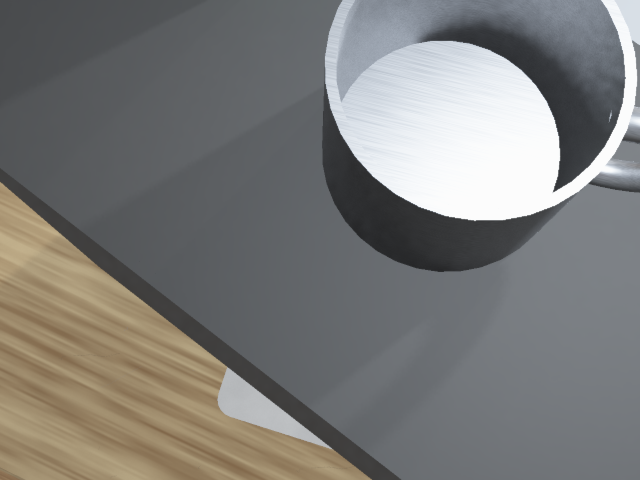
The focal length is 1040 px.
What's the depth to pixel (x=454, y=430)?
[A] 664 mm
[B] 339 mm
[B]
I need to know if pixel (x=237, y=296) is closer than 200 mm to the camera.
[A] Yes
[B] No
[B]
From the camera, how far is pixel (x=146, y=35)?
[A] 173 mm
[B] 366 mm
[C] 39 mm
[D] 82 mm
[B]
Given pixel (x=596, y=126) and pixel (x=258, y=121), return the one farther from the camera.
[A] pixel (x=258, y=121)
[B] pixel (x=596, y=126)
[A]
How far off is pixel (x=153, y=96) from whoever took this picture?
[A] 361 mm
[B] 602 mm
[A]
